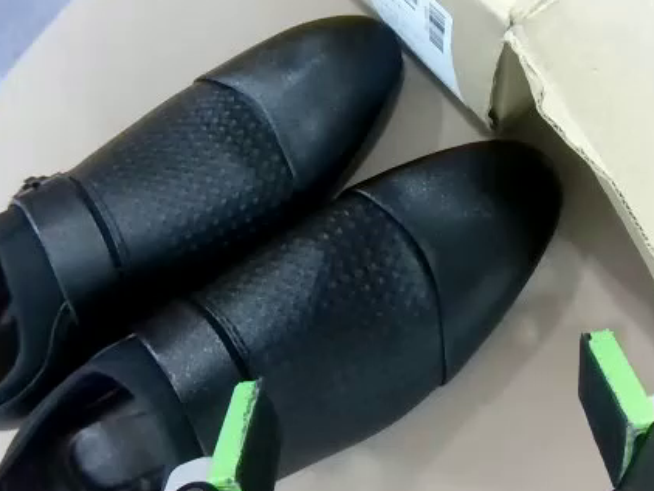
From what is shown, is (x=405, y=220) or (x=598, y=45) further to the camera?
(x=405, y=220)

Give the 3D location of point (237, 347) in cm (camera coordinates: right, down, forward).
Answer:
(-3.0, 3.4, 18.3)

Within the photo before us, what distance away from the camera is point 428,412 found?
24.1cm

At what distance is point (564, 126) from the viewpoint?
11.3 centimetres

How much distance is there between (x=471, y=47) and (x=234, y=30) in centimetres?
15.5

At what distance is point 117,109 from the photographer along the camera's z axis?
288 millimetres

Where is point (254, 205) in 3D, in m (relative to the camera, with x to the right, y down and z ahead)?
(-0.028, -0.015, 0.215)

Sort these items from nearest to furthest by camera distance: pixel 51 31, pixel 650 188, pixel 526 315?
pixel 650 188
pixel 526 315
pixel 51 31

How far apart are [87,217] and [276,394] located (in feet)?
0.302

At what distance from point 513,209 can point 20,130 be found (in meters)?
0.284

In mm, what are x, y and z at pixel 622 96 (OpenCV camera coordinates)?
(74, -37, 125)

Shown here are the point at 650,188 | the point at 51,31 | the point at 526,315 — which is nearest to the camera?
the point at 650,188

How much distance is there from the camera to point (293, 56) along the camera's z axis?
224 millimetres

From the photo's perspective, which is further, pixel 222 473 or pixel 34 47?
pixel 34 47

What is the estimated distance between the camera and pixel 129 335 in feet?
0.603

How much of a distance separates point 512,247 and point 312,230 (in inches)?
3.00

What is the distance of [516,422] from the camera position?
231 mm

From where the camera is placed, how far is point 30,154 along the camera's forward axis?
30.4cm

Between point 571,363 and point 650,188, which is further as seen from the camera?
point 571,363

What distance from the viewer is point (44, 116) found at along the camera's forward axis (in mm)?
302

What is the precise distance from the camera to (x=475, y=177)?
0.209 m

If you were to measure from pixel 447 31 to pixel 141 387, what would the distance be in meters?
0.149

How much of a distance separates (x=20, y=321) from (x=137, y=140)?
0.084m
